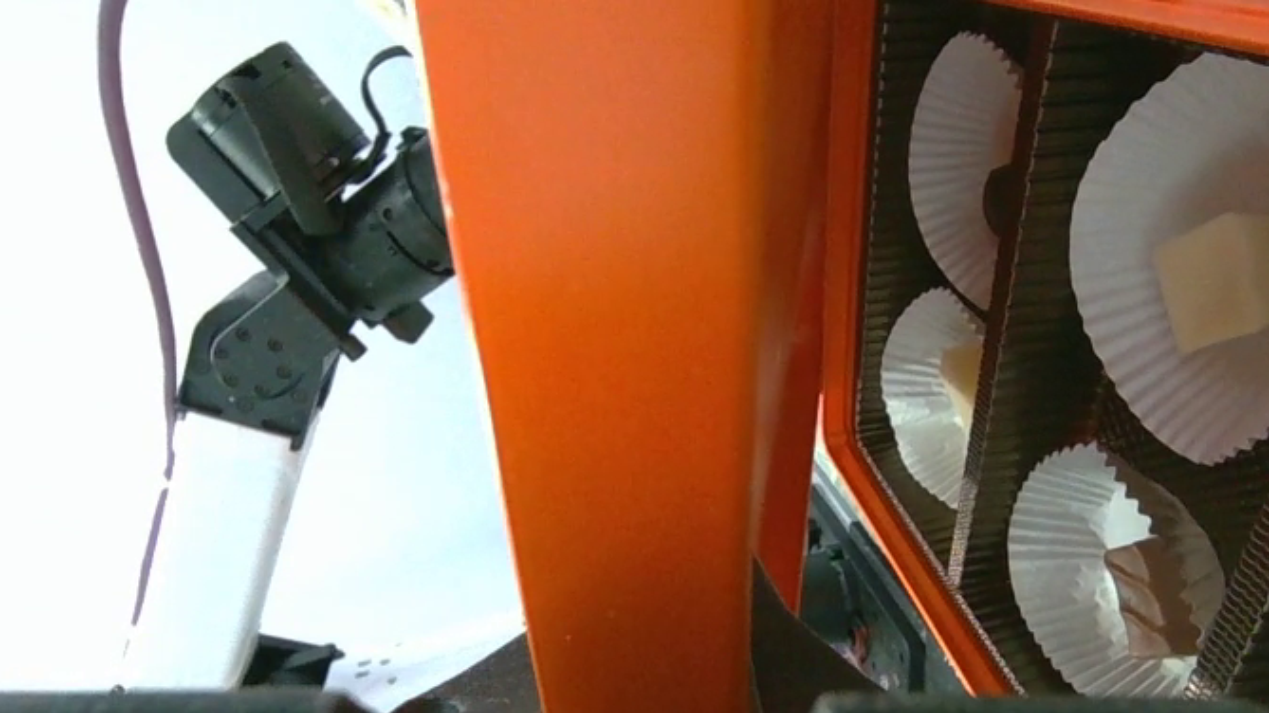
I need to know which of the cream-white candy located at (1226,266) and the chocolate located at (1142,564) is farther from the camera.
The farther one is the chocolate.
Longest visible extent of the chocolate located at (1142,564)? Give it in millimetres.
It's 33 millimetres long.
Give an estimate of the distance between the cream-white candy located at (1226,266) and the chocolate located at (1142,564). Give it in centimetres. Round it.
Estimated: 9 centimetres.
